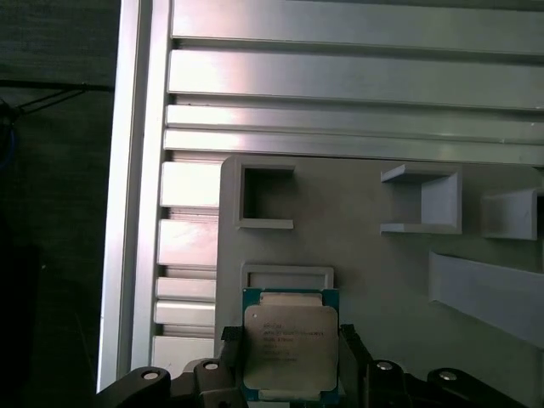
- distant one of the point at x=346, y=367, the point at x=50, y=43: the point at x=50, y=43
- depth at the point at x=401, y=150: 23.4 cm
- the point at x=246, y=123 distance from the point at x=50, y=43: 126.0 cm
